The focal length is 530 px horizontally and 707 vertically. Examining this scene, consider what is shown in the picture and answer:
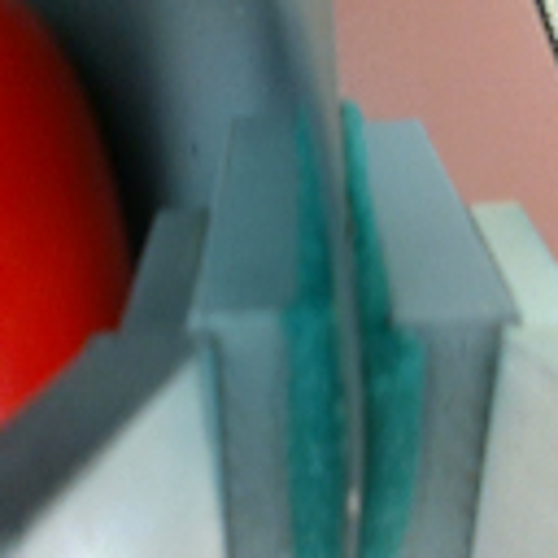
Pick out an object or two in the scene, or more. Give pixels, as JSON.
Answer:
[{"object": "tomato", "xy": [54, 198]}]

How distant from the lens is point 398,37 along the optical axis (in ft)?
0.651

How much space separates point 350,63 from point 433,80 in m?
0.033

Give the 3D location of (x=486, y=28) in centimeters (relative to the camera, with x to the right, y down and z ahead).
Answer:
(7.6, -7.1, 19.7)

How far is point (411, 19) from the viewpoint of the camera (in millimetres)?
196

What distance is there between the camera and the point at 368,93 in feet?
0.674

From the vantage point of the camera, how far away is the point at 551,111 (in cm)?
20.7

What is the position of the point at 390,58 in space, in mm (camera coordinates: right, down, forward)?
(42, -64, 201)

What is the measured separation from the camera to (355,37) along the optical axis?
19.7 cm

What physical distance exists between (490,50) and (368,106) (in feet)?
0.153

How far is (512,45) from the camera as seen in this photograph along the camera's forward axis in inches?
7.85

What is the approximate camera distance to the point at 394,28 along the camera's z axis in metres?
0.197

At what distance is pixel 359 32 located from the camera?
0.196 meters
